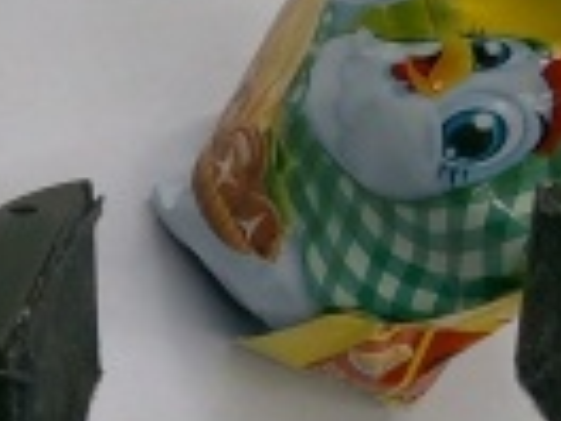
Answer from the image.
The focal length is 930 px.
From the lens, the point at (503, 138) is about 13.7 cm away.
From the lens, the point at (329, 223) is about 15.9 cm away.
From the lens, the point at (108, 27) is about 22.3 cm away.
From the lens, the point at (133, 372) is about 18.5 cm away.
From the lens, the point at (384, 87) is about 15.1 cm away.
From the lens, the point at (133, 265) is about 19.7 cm away.
